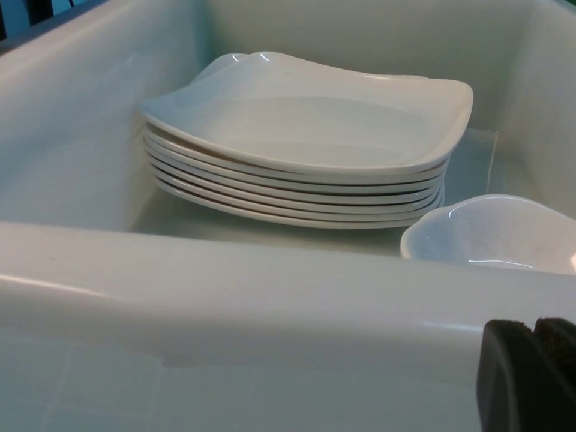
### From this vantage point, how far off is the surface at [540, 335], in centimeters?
10.4 centimeters.

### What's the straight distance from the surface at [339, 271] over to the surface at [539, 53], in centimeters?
47.9 centimeters.

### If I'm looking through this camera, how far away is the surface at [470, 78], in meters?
0.580 meters.

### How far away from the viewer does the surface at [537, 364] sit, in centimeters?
9.4 centimeters.

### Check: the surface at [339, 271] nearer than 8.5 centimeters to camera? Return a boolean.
False

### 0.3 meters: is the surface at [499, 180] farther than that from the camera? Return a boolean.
True

